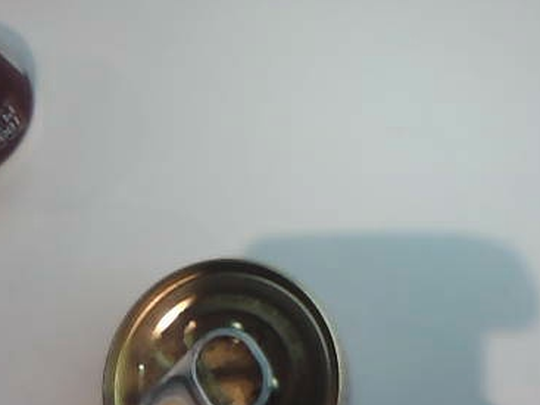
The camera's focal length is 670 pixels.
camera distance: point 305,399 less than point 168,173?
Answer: yep
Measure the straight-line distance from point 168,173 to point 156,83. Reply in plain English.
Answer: The 3D distance between point 168,173 and point 156,83 comes to 3.1 cm.
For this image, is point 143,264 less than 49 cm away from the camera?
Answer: yep
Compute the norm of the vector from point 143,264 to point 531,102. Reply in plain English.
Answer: distance from point 143,264 to point 531,102 is roughly 12.3 cm
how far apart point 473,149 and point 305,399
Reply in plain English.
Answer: Point 473,149 and point 305,399 are 9.0 cm apart.
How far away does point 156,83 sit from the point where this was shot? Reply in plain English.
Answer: Measured from the camera, point 156,83 is 21.6 cm away.
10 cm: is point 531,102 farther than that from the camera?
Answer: yep
